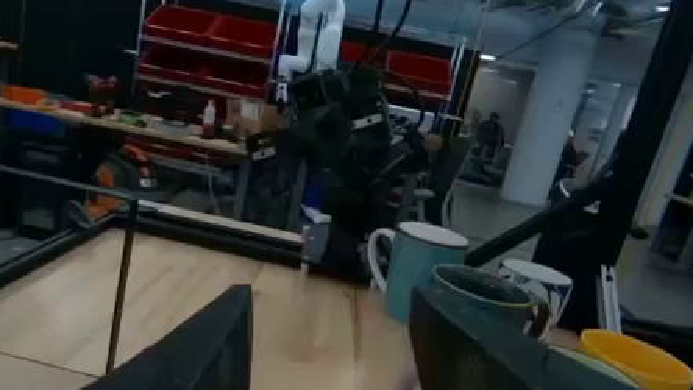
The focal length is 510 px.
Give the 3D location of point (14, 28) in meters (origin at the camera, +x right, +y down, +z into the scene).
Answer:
(-2.445, -1.231, 3.532)

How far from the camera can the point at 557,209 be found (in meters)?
0.752

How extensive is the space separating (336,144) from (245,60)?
10.511ft

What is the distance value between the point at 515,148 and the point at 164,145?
3.009 m

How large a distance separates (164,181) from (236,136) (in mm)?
513

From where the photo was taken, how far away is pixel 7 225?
8.853 ft

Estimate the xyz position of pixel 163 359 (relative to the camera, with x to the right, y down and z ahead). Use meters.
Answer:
(-0.026, 0.023, 0.067)

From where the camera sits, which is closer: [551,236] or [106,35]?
[551,236]

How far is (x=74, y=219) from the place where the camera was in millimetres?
695

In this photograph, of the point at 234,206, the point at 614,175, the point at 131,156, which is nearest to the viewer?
the point at 614,175

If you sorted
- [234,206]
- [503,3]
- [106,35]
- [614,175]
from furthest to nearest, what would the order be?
[503,3] → [106,35] → [234,206] → [614,175]

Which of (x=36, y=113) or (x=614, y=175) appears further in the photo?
(x=36, y=113)

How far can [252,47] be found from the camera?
357.3 cm

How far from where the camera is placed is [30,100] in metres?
2.798

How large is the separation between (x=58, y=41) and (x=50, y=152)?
1.341 m

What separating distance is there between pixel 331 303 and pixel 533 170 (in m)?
4.255

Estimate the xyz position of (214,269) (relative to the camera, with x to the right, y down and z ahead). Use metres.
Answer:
(-0.188, 0.105, 0.697)

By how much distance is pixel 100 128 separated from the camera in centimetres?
278.3

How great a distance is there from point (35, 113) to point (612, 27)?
4462mm

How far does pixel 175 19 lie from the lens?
354.4 cm

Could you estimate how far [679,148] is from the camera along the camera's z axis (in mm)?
4163

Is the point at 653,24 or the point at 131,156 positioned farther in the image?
the point at 653,24

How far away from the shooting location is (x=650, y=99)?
0.715 m
